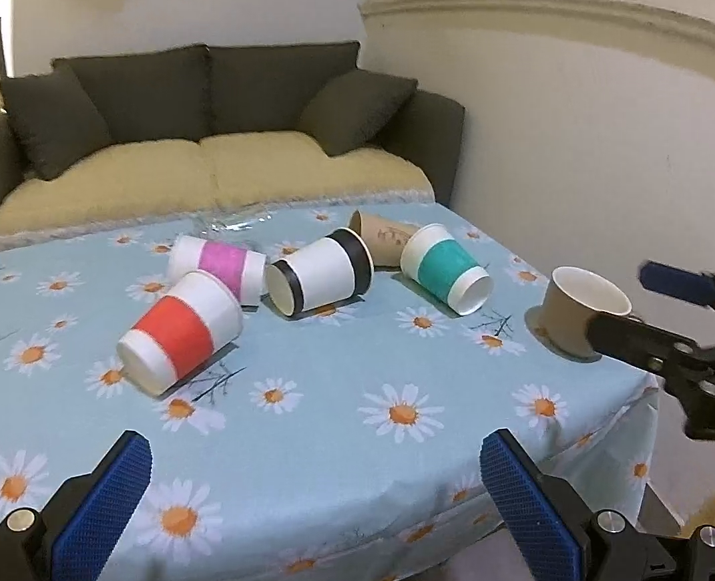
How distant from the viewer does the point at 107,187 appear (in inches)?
32.10

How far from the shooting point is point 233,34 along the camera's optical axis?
127.6cm

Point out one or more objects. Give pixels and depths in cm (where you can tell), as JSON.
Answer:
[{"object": "black-banded cup", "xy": [319, 272], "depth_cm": 39.5}, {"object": "brown cup", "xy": [383, 236], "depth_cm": 48.5}, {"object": "teal-banded cup", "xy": [444, 268], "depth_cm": 43.6}, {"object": "red-banded cup", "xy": [182, 331], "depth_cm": 29.0}, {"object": "table", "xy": [289, 474], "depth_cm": 25.3}, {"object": "pink-banded cup", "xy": [220, 266]}]

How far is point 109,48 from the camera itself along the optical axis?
43.32 inches

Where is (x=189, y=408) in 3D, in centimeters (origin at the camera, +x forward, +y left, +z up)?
(29.0, 12.9, -9.0)

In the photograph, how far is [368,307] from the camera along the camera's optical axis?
44.1cm

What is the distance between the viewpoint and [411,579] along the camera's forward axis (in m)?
0.54

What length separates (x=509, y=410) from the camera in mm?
327

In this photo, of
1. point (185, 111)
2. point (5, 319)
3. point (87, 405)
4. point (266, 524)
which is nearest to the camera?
point (266, 524)

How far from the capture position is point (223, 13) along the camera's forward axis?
3.982 feet

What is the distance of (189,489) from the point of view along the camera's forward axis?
22.9 cm

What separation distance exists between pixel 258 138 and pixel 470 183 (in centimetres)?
65.2

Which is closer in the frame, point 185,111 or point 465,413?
point 465,413

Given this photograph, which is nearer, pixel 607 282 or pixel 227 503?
pixel 227 503

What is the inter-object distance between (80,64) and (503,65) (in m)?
1.25

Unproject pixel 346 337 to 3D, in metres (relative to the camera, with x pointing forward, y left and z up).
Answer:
(0.392, 0.010, -0.045)

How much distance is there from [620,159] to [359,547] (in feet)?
2.63

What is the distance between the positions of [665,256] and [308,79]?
1183 mm
